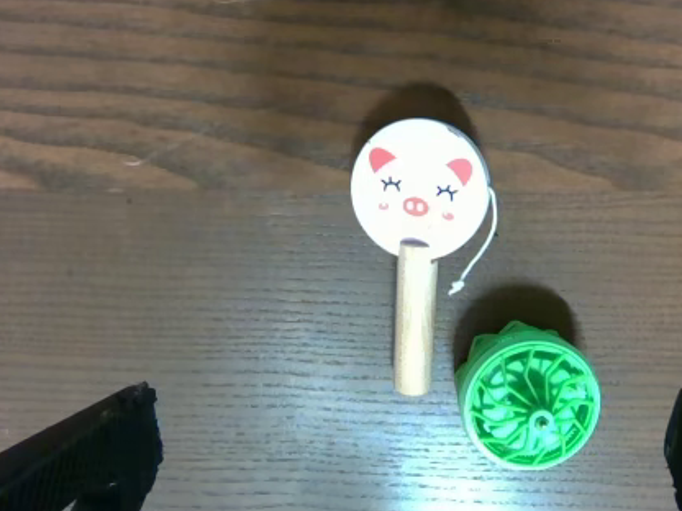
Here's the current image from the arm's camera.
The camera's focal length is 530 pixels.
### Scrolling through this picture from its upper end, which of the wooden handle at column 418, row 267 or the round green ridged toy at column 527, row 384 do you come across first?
The wooden handle.

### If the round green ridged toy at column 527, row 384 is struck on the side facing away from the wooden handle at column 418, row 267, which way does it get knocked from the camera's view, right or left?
Left.

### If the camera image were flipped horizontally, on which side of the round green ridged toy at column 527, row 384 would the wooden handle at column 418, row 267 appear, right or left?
Right.

